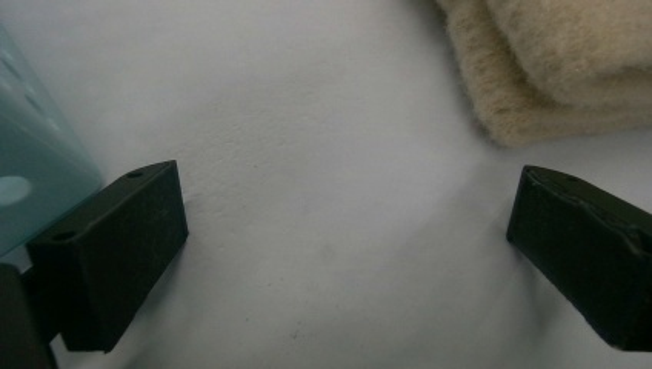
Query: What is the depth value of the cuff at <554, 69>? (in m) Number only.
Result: 0.085
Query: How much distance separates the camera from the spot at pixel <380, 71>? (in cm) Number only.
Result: 12.2
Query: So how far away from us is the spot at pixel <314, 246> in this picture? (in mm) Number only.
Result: 95
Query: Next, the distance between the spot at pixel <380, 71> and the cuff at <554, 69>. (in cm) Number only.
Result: 5.5
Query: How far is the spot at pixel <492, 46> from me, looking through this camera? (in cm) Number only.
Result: 10.4
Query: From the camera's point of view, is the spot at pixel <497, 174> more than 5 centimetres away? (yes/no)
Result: yes
